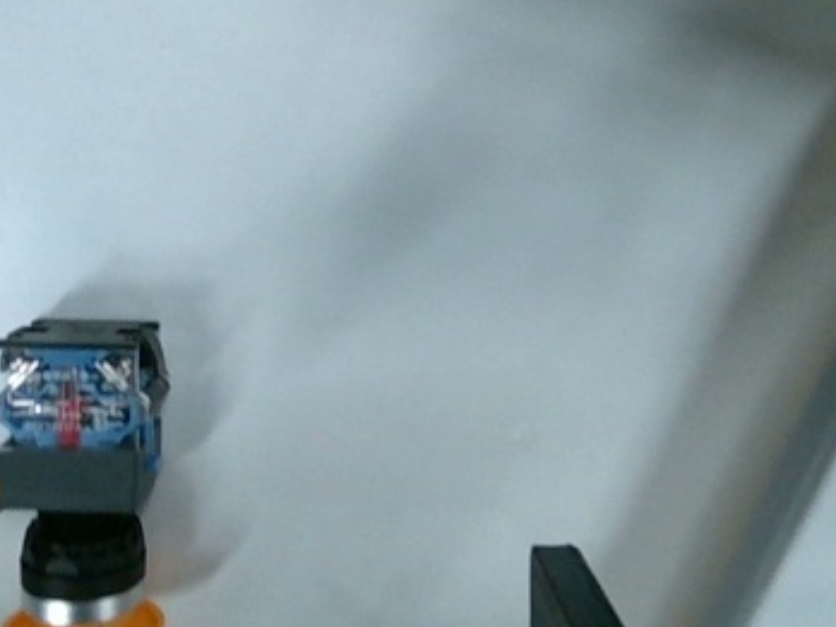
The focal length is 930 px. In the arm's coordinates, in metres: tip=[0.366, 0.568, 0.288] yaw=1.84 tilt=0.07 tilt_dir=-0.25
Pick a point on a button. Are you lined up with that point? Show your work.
Button: at (80, 476)
Where the gripper would land: (286, 384)
Error right in the image ≈ -0.047 m
Error up in the image ≈ -0.009 m
Image right, in the arm's axes = (cos(yaw), sin(yaw)) = (cos(1.84), sin(1.84)) = (-0.266, 0.964)
Image up, in the arm's axes = (-sin(yaw), cos(yaw)) = (-0.964, -0.266)
Move = error right × image right + error up × image up = -0.047 × (-0.266, 0.964) + (-0.009) × (-0.964, -0.266) = (0.021, -0.043) m
Goal = tip + move = (0.366, 0.568) + (0.021, -0.043) = (0.387, 0.525) m
Distance to move = √(0.021² + (-0.043)²) = 0.048 m
Lined up (within 0.02 m)? 0.048 ≥ 0.02, so no
